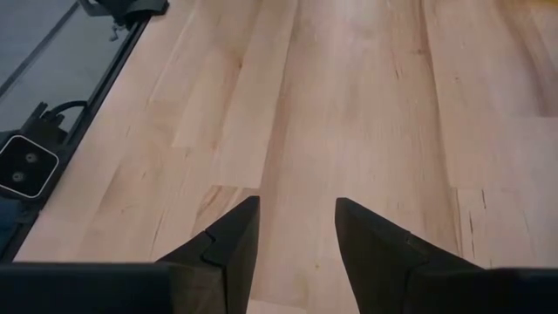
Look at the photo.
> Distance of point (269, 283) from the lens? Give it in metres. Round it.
0.19 metres.
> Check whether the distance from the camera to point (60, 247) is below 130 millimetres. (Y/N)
N.
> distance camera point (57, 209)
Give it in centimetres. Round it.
25 centimetres.
